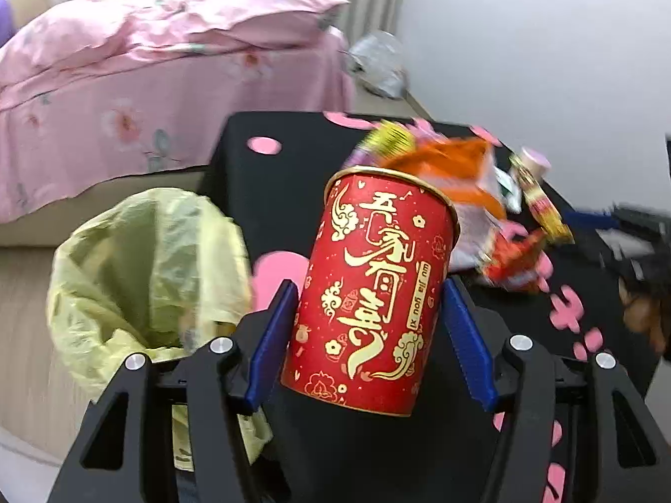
the red paper cup at (364, 324) width (real) (m):
0.049
d(the red paper cup at (364, 324), the yellow bag at (153, 276)) (m):
0.270
farther item, the yellow bag at (153, 276) vs the red paper cup at (364, 324):
yellow bag
